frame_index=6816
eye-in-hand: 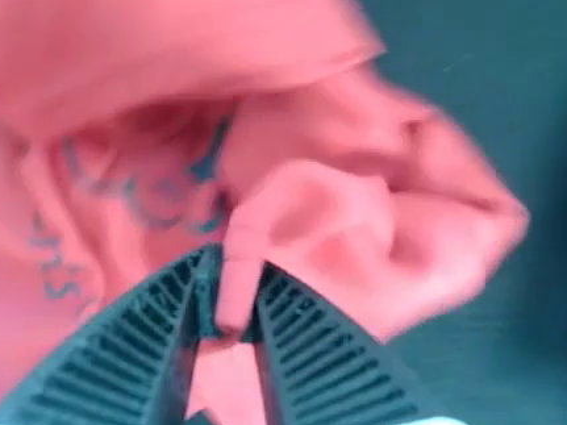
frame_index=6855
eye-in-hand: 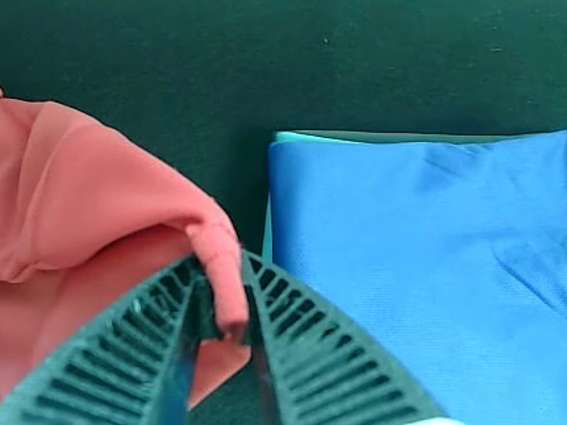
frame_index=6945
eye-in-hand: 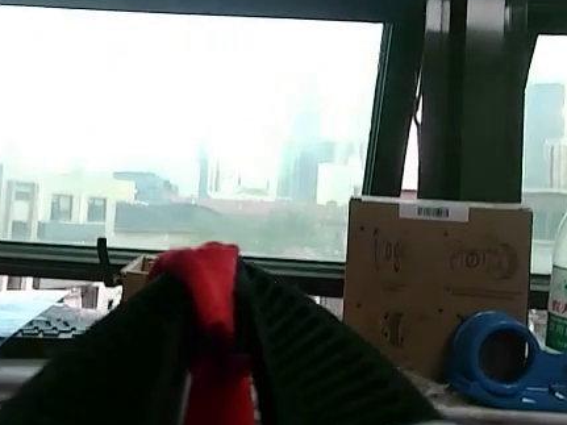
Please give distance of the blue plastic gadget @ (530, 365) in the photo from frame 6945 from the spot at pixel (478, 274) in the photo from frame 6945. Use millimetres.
The distance is about 96 mm.
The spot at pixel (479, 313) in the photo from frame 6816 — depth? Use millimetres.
It's about 221 mm away.
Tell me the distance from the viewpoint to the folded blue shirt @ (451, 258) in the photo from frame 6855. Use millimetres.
Close to 276 mm.
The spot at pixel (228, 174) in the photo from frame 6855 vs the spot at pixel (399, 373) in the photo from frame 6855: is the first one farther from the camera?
yep
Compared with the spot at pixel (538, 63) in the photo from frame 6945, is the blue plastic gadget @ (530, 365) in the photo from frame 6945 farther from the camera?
nope
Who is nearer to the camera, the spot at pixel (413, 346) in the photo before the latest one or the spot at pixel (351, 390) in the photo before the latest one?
It looks like the spot at pixel (351, 390) in the photo before the latest one is nearer.
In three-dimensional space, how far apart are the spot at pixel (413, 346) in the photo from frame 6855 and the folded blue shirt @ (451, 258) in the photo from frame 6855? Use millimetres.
Roughly 46 mm in a straight line.
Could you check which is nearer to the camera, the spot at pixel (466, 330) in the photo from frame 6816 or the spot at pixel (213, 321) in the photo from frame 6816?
the spot at pixel (213, 321) in the photo from frame 6816
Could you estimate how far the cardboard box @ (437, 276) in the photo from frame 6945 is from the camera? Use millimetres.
It's roughly 619 mm from the lens.
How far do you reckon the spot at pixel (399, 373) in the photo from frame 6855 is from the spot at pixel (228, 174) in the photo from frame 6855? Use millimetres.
Looks like 245 mm.
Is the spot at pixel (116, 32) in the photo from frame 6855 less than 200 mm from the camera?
nope
